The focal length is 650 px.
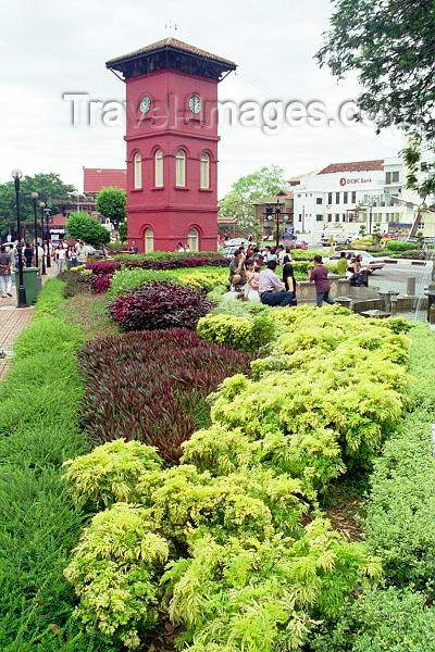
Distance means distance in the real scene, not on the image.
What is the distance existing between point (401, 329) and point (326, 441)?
5003 millimetres

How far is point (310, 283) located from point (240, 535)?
15127mm

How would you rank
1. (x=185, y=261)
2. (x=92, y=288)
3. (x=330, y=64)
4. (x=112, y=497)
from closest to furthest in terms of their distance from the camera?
(x=112, y=497)
(x=330, y=64)
(x=92, y=288)
(x=185, y=261)

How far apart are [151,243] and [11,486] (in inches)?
1133

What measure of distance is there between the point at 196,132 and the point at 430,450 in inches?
1171

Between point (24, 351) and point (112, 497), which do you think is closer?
point (112, 497)

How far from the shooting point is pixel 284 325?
9.65 meters

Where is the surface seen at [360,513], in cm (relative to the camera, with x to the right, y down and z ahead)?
(91, 120, 413)

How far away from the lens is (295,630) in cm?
265

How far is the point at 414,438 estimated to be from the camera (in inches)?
178

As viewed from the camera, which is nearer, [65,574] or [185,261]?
[65,574]

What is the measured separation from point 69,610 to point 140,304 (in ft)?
26.3

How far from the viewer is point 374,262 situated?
37.5m

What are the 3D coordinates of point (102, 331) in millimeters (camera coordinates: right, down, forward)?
(-1981, 103, 11164)

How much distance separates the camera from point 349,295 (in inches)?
739

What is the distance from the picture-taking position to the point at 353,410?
15.8 ft

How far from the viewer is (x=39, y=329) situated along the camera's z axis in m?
10.5

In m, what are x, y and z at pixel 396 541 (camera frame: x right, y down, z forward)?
(0.90, 1.09, 3.25)

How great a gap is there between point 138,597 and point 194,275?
16.1 metres

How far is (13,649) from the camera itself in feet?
8.69

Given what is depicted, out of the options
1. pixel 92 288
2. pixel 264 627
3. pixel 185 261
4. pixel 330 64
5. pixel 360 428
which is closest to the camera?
pixel 264 627

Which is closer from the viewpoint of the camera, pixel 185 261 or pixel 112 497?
pixel 112 497

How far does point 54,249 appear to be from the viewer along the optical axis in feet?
149
